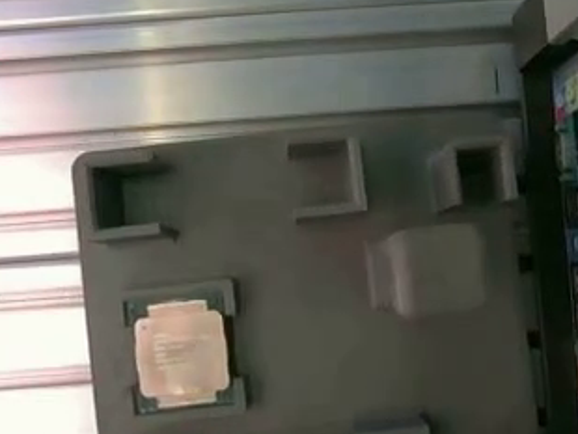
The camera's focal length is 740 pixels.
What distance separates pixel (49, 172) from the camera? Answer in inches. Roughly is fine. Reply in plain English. The z-distance from the camera to pixel (49, 172) is 15 inches.
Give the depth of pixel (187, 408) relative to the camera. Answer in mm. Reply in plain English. The range from the camera to pixel (187, 408) is 352 millimeters.
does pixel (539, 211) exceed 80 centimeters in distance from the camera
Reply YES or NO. NO.
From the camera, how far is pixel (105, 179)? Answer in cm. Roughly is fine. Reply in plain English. Looking through the camera, pixel (105, 179) is about 35 centimeters away.
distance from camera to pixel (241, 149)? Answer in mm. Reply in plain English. In camera coordinates, pixel (241, 149) has a depth of 371 millimeters.
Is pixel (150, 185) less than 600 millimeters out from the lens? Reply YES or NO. YES.
